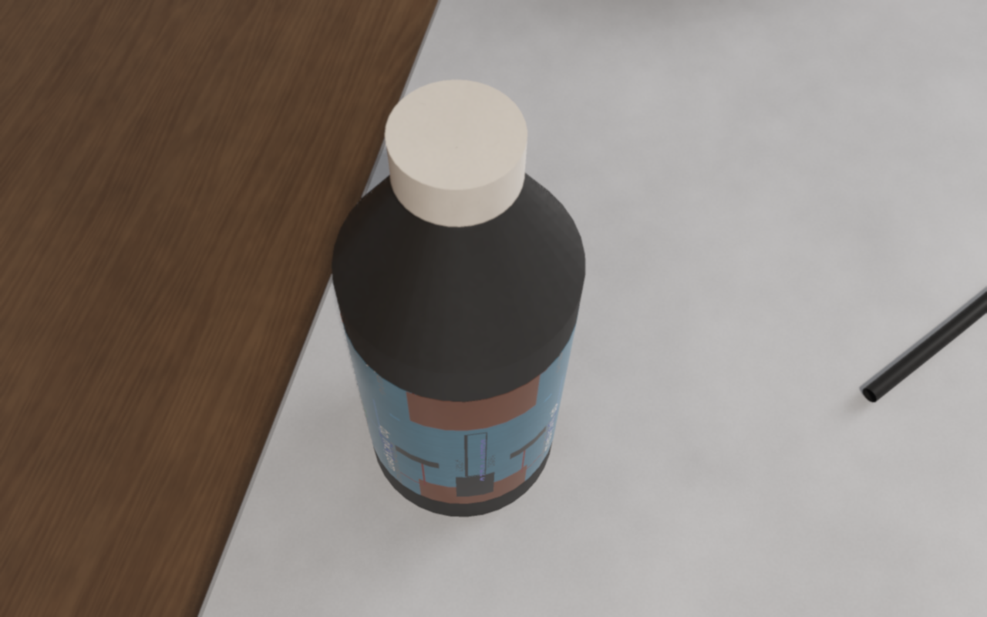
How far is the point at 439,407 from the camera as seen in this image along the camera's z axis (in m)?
0.24

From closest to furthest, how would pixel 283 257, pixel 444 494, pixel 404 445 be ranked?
1. pixel 404 445
2. pixel 444 494
3. pixel 283 257

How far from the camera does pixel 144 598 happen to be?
0.90 m

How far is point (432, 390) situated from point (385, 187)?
0.170ft

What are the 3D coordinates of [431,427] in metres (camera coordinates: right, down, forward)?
(-0.017, 0.032, 0.255)

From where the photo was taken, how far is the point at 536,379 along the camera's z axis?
9.55 inches

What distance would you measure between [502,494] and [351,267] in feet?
0.38

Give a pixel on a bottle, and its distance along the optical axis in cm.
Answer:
(459,302), 21.4 cm

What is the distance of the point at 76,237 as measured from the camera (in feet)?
3.61

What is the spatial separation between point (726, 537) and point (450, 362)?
0.486ft

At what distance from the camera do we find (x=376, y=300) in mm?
222

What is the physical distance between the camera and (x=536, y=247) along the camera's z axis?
0.717 ft

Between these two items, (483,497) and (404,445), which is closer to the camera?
(404,445)

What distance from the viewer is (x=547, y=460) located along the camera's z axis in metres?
0.33

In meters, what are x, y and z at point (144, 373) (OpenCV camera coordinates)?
(-0.379, 0.071, 1.015)

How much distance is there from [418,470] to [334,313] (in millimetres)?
94

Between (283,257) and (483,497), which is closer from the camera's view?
(483,497)

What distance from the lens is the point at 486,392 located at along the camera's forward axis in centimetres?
23.5
